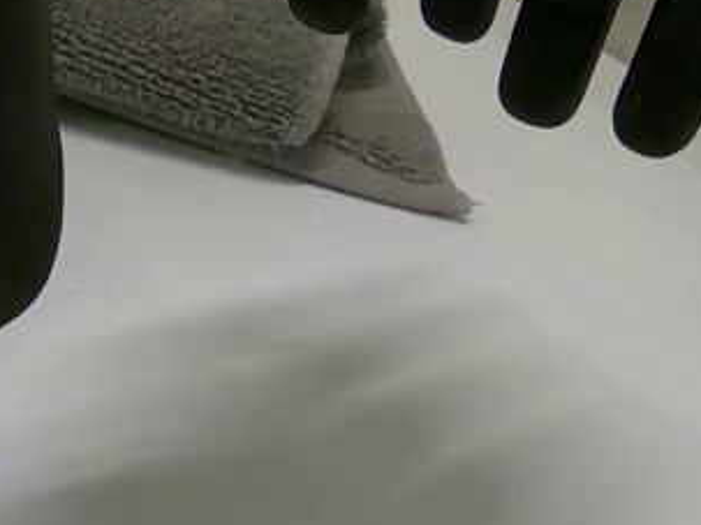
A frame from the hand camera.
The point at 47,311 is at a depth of 29 centimetres.
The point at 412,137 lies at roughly 41 centimetres from the camera.
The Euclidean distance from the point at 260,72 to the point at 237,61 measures 1 centimetre.
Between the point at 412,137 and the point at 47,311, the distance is 19 centimetres.
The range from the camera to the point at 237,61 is 38 centimetres.
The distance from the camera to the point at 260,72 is 38 centimetres.
